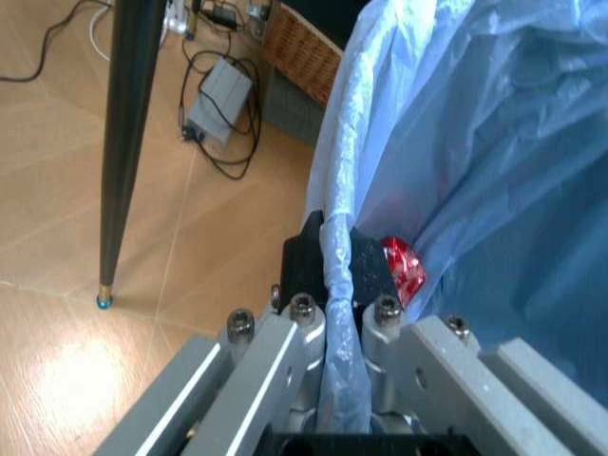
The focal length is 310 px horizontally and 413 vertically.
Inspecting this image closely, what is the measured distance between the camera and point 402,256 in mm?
267

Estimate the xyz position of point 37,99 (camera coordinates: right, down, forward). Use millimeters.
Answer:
(-712, -267, 821)

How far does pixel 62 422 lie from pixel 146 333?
0.648 ft

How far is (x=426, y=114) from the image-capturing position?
0.196 meters

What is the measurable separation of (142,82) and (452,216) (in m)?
0.349

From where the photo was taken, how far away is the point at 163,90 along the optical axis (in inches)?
39.27

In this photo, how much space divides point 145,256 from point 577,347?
2.790ft

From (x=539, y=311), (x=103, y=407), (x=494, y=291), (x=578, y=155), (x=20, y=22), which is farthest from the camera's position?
(x=20, y=22)

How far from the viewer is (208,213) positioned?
36.41 inches

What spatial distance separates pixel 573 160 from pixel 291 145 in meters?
1.007

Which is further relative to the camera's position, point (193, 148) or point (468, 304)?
point (193, 148)

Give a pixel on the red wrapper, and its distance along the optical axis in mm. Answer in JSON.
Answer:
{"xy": [403, 265], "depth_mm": 265}

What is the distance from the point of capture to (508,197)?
8.25 inches

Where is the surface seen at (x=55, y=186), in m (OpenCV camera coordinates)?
(-0.624, -0.086, 0.772)

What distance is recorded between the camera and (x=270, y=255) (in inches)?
38.08

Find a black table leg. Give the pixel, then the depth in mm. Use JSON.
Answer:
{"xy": [127, 142], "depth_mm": 412}

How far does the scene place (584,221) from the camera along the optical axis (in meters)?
0.191

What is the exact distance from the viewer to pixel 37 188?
0.753 metres

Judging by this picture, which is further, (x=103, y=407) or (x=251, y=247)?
(x=251, y=247)
